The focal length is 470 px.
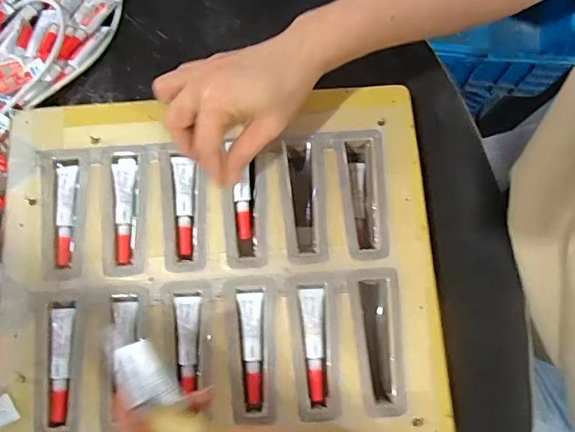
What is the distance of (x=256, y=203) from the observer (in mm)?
396

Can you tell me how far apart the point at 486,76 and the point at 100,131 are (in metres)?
0.58

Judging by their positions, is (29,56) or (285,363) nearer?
(285,363)

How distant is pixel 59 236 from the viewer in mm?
387

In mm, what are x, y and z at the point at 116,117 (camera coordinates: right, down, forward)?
(-147, -85, 407)

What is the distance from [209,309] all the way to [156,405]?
4.09 inches

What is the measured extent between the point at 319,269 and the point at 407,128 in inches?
5.60

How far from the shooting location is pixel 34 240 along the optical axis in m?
0.39

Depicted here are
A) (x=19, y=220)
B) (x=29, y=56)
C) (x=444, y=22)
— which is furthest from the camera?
(x=29, y=56)

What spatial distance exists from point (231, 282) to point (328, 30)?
0.661ft

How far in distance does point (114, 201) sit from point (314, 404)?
0.752ft

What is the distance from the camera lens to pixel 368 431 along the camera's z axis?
352 millimetres

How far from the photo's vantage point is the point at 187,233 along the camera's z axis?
38.8cm

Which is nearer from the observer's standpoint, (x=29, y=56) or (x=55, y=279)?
(x=55, y=279)

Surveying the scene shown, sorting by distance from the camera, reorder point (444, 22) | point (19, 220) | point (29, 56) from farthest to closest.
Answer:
point (29, 56), point (19, 220), point (444, 22)

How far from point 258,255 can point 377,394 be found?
0.14 metres

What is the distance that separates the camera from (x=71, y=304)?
0.38 meters

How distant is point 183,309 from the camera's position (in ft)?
1.23

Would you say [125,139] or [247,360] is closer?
[247,360]

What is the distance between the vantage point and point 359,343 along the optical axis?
370mm

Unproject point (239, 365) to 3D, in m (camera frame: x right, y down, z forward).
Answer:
(-0.037, 0.116, 0.366)

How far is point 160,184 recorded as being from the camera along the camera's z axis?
0.40m

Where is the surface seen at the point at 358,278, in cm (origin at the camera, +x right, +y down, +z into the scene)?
(5.7, 5.0, 37.7)
